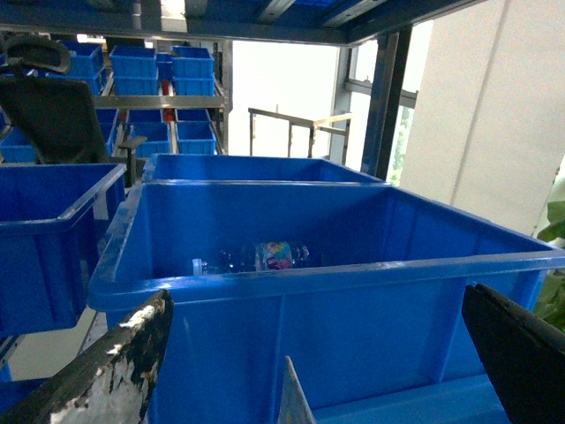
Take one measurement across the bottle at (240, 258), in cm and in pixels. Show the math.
Real size ≈ 20.2 cm
Edges: (193, 262), (309, 253)
Size in pixels = √((309 - 193)² + (262 - 253)²) = 116 px
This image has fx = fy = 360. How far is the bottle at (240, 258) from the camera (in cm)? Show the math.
Depth = focal length × real size / size in pixels = 360 × 20.2 / 116 = 62.7 cm
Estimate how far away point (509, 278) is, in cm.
37.5
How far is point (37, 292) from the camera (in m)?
0.490
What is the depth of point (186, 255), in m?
0.613
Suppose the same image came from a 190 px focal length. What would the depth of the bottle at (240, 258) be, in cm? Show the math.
Depth = focal length × real size / size in pixels = 190 × 20.2 / 116 = 33.1 cm
